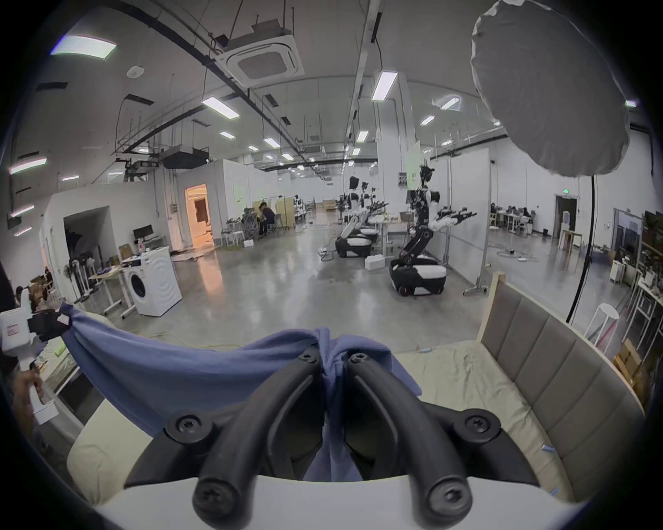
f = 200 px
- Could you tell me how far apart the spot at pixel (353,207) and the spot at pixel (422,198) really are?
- about 172 centimeters
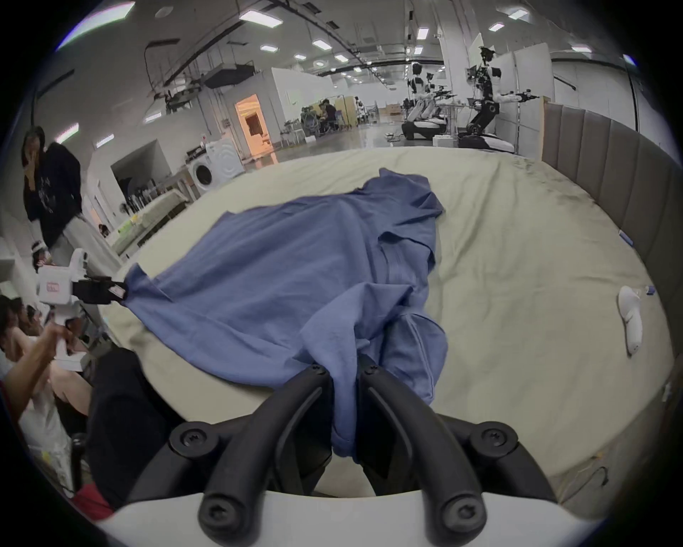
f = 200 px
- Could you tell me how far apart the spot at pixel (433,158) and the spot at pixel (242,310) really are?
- about 76 centimeters
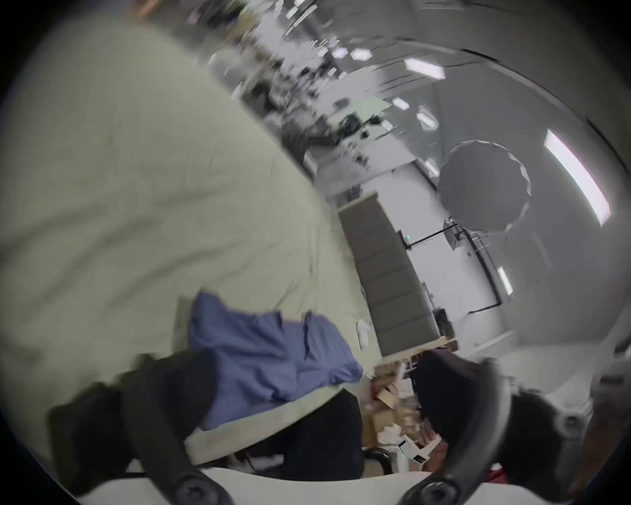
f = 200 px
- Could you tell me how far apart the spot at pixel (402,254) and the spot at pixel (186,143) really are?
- about 120 centimeters
